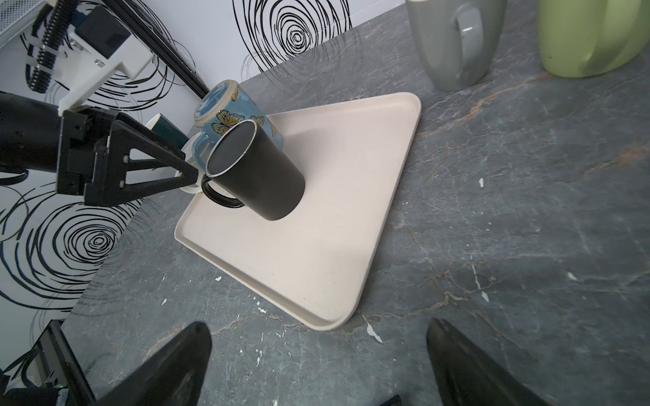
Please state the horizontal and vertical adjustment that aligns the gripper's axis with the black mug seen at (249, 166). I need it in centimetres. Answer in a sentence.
Move 7.0 centimetres to the left and 1.0 centimetres up.
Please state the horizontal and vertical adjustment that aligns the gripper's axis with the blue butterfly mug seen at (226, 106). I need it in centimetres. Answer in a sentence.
Move 11.8 centimetres to the left and 5.8 centimetres up.
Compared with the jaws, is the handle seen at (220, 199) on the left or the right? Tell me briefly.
Left!
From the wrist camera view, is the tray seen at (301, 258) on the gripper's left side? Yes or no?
Yes
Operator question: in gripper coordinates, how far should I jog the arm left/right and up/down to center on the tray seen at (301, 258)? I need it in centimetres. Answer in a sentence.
To line the gripper up with the tray seen at (301, 258) in its own frame, it should move 1.5 centimetres to the left and 7.8 centimetres down.
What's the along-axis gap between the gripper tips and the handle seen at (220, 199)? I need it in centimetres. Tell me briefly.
20.3 centimetres or so.
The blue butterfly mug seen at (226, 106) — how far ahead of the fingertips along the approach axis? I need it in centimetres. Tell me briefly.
Roughly 26.7 centimetres.
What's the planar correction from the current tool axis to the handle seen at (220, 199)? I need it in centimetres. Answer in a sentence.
The sideways and vertical offset from the gripper's axis to the handle seen at (220, 199) is 12.2 centimetres to the left and 4.2 centimetres down.
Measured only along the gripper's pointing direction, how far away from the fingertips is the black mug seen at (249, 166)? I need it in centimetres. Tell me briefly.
About 17.1 centimetres.
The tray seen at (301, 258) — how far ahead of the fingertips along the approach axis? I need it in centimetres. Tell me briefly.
13.7 centimetres from the fingertips.
